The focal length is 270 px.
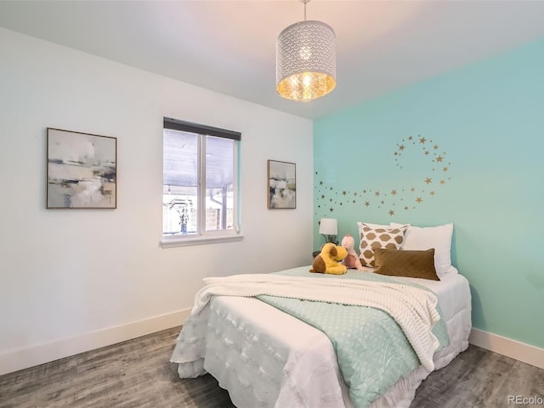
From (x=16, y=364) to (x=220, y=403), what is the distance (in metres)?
1.55

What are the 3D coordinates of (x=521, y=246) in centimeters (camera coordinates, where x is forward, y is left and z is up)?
(217, -196, -34)

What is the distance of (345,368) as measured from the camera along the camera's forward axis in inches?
48.9

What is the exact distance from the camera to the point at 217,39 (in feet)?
6.52

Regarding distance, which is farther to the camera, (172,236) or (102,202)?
(172,236)

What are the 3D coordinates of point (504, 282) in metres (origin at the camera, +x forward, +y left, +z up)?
(2.26, -1.90, -0.64)

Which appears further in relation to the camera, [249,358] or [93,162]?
[93,162]

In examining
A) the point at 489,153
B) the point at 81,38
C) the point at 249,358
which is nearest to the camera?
the point at 249,358

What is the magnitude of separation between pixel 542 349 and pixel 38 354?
148 inches

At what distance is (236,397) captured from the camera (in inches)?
57.1

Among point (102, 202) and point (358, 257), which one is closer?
point (102, 202)

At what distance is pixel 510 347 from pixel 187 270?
2857 mm

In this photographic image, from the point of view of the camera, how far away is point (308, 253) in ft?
12.5

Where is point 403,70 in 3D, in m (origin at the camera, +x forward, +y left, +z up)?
(2.50, -1.21, 1.23)

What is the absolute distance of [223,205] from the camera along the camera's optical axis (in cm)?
306

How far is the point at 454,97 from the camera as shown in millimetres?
2528

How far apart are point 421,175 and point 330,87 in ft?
5.16

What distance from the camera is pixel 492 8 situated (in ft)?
5.70

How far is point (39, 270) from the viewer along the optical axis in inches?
77.0

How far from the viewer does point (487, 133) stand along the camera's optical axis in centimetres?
235

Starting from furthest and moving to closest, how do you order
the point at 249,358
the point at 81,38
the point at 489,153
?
the point at 489,153, the point at 81,38, the point at 249,358

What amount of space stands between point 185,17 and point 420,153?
241cm

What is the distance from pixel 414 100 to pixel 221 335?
2.83 m
